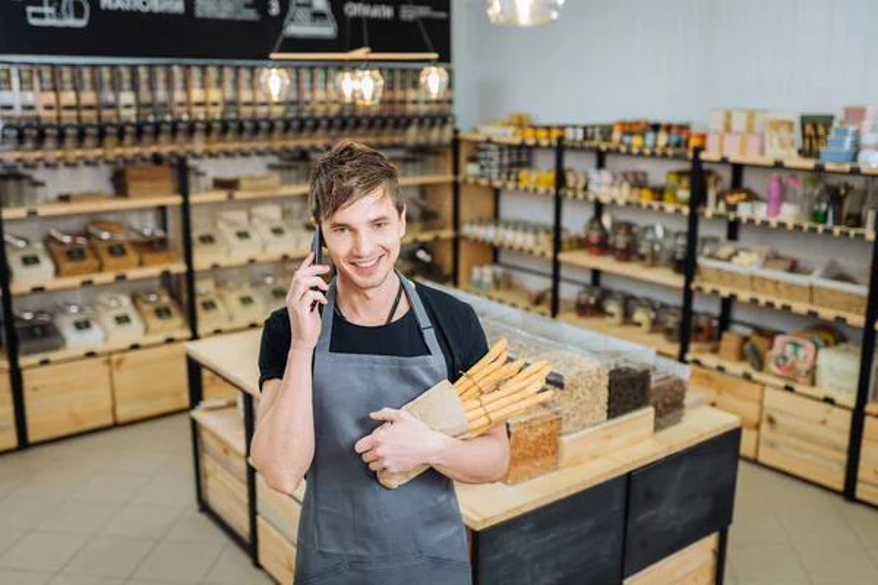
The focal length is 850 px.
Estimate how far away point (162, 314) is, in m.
5.461
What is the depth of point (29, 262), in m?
4.969
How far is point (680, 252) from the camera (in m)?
5.254
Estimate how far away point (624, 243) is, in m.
5.609
